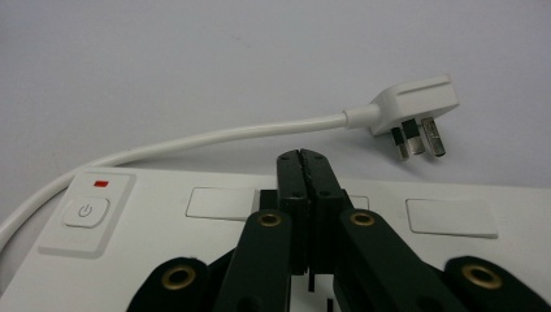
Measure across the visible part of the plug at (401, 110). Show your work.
True size ~ 3.2 cm
Endpoints: (396, 85), (410, 148)
Apparent size = sqrt((410 - 396)**2 + (148 - 85)**2) = 65 px
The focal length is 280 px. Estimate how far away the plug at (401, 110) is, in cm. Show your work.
Distance = focal length * true size / apparent size = 280 * 3.2 / 65 = 13.8 cm
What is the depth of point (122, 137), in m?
0.18
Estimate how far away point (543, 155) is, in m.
0.14
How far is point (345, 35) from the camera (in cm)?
21.9
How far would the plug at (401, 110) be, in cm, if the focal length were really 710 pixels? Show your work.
Distance = focal length * true size / apparent size = 710 * 3.2 / 65 = 35.0 cm
